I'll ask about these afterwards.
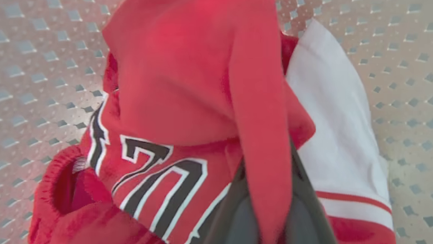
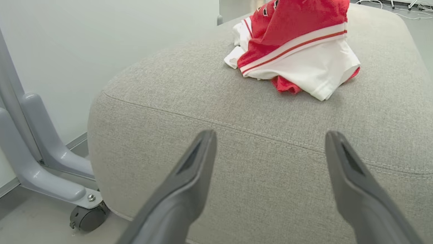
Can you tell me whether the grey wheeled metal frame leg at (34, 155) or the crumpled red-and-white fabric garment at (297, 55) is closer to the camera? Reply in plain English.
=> It's the crumpled red-and-white fabric garment.
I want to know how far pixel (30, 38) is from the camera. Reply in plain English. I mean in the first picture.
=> Looks like 137 mm.
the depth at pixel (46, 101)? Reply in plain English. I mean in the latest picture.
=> Close to 632 mm.
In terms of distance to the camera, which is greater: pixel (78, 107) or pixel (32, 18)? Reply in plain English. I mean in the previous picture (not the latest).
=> Farther: pixel (78, 107)
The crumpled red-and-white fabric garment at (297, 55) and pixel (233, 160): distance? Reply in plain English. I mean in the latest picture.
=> They're about 155 mm apart.
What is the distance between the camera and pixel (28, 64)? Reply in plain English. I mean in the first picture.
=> 143 mm.
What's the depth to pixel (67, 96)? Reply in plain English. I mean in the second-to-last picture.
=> I'd say 176 mm.
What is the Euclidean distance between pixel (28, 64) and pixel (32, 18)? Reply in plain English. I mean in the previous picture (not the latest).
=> Roughly 22 mm in a straight line.
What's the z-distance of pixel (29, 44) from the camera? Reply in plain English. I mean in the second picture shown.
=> About 575 mm from the camera.
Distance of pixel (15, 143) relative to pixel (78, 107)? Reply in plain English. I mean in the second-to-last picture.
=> Estimated: 41 mm.
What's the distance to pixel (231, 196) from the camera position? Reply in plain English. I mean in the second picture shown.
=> Pixel (231, 196) sits about 328 mm away.
